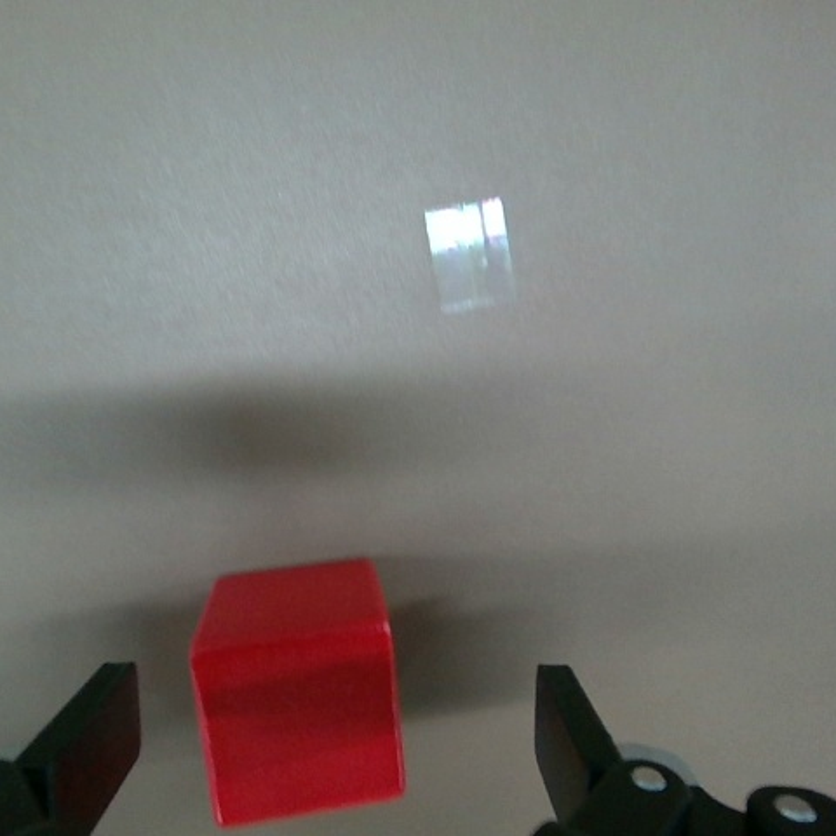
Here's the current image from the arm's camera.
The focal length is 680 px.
<question>Which way is the red block at 298,688 from the fingertips, left or right, and how far?</question>
<answer>left 0.010 m</answer>
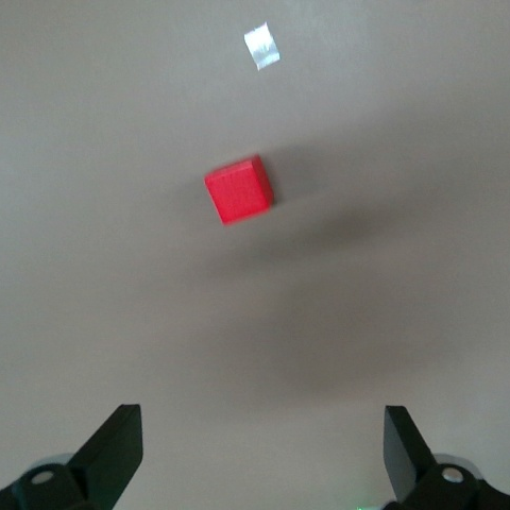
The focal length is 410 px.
<question>Which way is the red block at 237,190 from the fingertips, left or right, and how far?
[1] left 0.039 m
[2] right 0.039 m</question>
<answer>[1]</answer>
